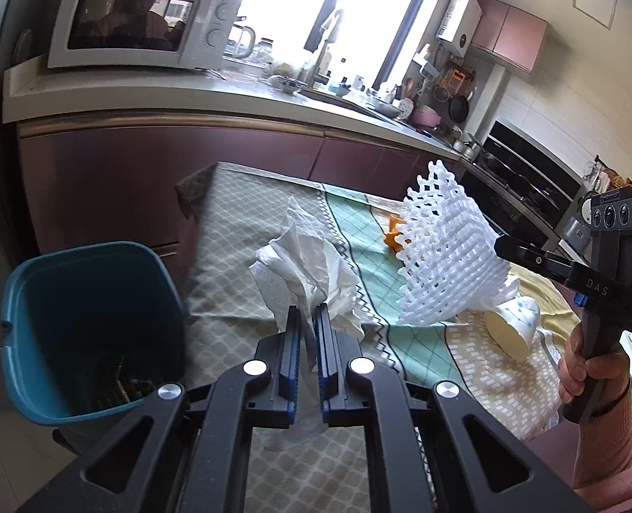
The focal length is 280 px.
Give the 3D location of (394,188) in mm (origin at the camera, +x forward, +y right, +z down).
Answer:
(1235, 367, -314)

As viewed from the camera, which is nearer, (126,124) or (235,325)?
(235,325)

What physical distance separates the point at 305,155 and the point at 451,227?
0.585 m

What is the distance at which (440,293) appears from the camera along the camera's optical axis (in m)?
0.219

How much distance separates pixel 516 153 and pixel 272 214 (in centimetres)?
225.6

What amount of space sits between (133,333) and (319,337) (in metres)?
0.349

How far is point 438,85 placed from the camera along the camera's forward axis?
1.832m

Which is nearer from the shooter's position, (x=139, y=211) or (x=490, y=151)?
(x=139, y=211)

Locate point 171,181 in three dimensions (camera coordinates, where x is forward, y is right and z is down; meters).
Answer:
(0.497, -0.293, -0.150)

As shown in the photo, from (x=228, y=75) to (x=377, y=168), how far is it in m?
0.646

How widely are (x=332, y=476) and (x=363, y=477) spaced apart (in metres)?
0.023

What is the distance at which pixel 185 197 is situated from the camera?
1.244 ft

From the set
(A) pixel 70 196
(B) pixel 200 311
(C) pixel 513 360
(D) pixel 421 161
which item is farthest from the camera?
(D) pixel 421 161

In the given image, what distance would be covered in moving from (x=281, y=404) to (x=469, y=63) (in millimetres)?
2749

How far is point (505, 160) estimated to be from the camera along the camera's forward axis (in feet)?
5.700

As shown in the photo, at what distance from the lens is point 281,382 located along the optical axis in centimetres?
7.6

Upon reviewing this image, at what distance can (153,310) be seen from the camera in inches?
11.52

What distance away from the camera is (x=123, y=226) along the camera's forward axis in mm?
478

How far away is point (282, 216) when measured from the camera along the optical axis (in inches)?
13.21

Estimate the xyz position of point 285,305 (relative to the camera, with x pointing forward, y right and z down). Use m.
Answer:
(0.114, -0.013, 0.020)

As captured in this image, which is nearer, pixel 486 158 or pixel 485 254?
pixel 485 254

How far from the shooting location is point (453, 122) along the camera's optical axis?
6.355 feet

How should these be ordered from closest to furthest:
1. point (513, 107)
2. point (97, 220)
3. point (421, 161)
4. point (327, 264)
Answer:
point (327, 264)
point (97, 220)
point (421, 161)
point (513, 107)
